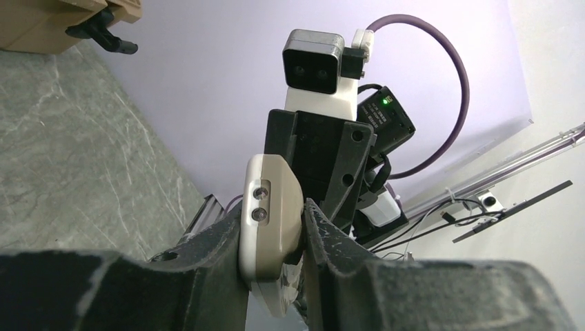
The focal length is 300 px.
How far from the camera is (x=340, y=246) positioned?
86 millimetres

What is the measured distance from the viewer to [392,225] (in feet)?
1.805

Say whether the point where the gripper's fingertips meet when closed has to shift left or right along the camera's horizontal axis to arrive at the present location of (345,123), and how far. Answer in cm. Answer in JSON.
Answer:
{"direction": "right", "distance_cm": 4.5}

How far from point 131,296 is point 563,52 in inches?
42.13

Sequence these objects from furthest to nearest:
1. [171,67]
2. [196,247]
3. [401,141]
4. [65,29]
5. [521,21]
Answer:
[521,21]
[171,67]
[65,29]
[401,141]
[196,247]

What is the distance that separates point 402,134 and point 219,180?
21.98 inches

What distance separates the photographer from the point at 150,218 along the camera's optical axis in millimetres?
527

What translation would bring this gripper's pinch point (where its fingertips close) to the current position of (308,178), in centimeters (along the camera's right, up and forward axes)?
(2.0, 0.9, 8.9)

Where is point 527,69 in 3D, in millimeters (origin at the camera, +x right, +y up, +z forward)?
(616, 255, 770)

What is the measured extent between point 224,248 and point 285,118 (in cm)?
15.5

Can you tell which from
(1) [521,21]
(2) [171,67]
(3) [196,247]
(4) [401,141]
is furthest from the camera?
(1) [521,21]

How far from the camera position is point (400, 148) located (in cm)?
77.6

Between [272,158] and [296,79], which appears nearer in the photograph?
[272,158]

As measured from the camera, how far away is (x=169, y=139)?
2.360 ft

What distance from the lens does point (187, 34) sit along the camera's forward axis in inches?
25.60

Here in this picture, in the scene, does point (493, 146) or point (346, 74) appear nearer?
point (346, 74)

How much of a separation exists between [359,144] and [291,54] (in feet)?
0.264

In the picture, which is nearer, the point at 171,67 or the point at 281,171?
the point at 281,171

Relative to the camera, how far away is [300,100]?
0.240m

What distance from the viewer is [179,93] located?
69.1 centimetres

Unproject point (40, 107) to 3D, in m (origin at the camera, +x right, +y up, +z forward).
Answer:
(-0.368, 0.087, 0.431)

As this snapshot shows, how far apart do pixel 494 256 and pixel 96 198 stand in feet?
3.759

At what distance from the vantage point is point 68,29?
406 millimetres

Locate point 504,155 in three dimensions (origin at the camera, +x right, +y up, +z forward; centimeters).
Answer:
(61.0, 3.4, 84.5)

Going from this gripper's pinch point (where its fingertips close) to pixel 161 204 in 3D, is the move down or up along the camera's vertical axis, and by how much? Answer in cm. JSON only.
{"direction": "down", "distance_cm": 5.5}

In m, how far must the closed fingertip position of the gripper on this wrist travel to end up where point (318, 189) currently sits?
0.091
